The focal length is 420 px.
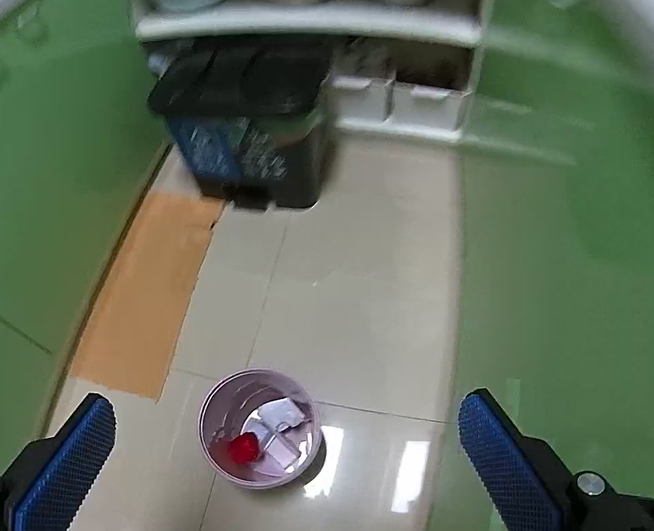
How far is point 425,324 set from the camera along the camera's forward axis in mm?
950

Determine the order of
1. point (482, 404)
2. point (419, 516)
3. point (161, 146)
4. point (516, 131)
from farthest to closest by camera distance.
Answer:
1. point (161, 146)
2. point (419, 516)
3. point (516, 131)
4. point (482, 404)

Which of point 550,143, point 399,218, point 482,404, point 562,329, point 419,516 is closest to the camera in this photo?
point 482,404

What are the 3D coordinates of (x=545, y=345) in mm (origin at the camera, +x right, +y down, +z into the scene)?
(229, 80, 387)

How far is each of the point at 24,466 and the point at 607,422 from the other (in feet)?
1.042

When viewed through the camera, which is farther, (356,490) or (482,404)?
(356,490)

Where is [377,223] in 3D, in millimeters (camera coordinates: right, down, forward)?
(136, -113, 1102)

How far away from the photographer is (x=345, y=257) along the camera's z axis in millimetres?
1051

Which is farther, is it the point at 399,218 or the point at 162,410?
the point at 399,218

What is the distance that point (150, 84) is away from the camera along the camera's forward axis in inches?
42.86

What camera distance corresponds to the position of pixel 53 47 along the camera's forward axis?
66.6 cm

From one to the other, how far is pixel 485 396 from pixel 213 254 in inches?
40.54

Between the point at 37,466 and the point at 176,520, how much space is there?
2.867 feet

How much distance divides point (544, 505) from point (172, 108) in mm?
965

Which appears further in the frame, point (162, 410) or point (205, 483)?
point (162, 410)

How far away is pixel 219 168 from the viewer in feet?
3.382

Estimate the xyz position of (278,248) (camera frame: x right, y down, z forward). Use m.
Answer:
(-0.126, -0.045, 1.074)

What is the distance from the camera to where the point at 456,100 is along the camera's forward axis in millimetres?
1040

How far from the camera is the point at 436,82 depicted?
44.86 inches

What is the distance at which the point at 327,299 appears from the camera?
3.259 ft

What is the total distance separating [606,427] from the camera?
22.8 centimetres

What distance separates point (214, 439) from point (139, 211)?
0.765 metres

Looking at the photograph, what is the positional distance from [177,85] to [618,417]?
3.319 ft
